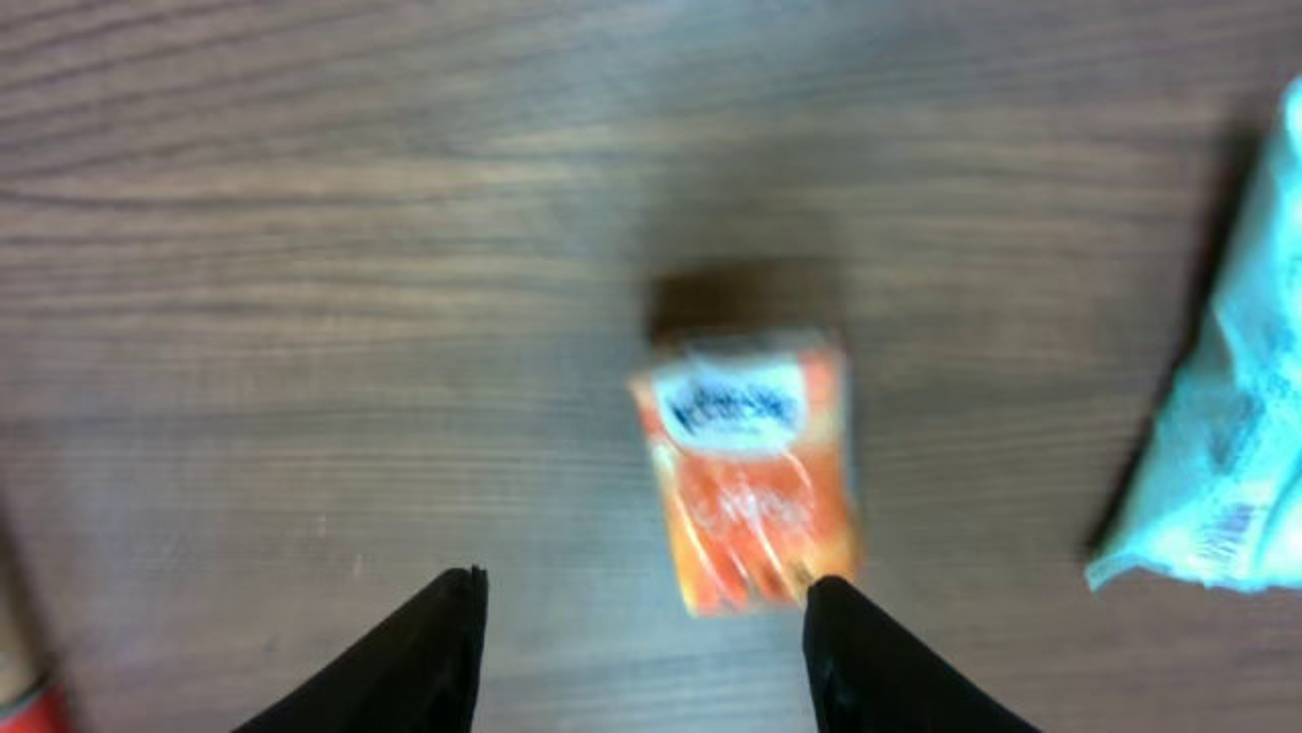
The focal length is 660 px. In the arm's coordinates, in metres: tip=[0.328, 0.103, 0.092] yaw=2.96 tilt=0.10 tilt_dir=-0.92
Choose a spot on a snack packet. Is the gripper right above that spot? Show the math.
Snack packet: at (739, 398)
Where the gripper would land: (666, 408)
Offset right in the picture ~ 0.018 m
Offset up in the picture ~ 0.003 m
Picture right, in the arm's axes = (cos(yaw), sin(yaw)) = (cos(2.96), sin(2.96)) = (-0.984, 0.181)
Picture up, in the arm's axes = (-sin(yaw), cos(yaw)) = (-0.181, -0.984)
Move = offset right * picture right + offset up * picture up = 0.018 * (-0.984, 0.181) + 0.003 * (-0.181, -0.984) = (-0.018, 0.000) m
New position = tip + move = (0.328, 0.103) + (-0.018, 0.000) = (0.310, 0.103) m
Length of the move = sqrt((-0.018)**2 + 0.000**2) = 0.018 m
Lined up (within 0.02 m)? 0.018 < 0.02, so yes
